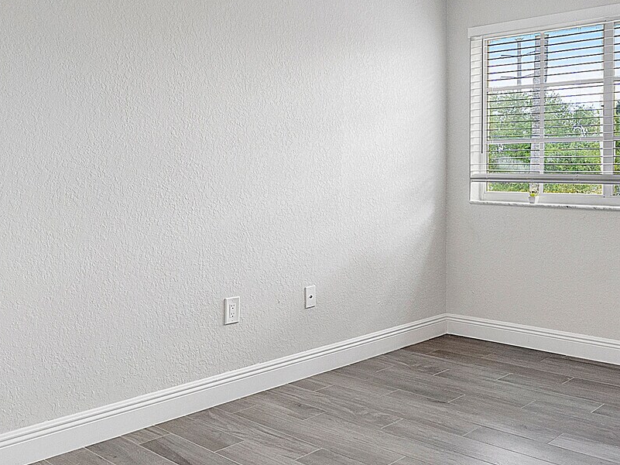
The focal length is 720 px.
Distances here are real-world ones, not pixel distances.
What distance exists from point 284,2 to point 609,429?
253 cm

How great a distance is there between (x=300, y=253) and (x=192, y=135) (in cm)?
89

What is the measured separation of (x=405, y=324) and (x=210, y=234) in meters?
1.58

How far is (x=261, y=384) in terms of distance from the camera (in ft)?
12.0

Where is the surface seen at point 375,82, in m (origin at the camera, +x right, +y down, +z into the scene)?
(0.40, -0.89, 4.17)

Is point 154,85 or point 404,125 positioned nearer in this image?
point 154,85

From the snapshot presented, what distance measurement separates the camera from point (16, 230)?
9.31 ft

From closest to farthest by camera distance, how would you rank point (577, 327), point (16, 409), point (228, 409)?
point (16, 409)
point (228, 409)
point (577, 327)

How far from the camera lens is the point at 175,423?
328 centimetres

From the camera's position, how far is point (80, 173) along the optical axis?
2983 mm

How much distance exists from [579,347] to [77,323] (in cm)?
266

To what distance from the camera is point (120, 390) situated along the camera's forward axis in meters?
3.18

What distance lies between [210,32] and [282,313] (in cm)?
143

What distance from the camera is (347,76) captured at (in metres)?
4.01

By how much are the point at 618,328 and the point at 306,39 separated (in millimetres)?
2315

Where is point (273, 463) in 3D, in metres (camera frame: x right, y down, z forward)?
(-0.11, 0.84, 2.79)

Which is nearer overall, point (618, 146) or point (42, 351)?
point (42, 351)

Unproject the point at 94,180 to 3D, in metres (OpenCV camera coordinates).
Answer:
(-0.84, -0.22, 3.02)

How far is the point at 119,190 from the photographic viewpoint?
310 cm

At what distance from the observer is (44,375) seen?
2.95 metres

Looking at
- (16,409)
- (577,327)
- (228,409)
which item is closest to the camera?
(16,409)

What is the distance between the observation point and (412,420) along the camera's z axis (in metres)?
3.18
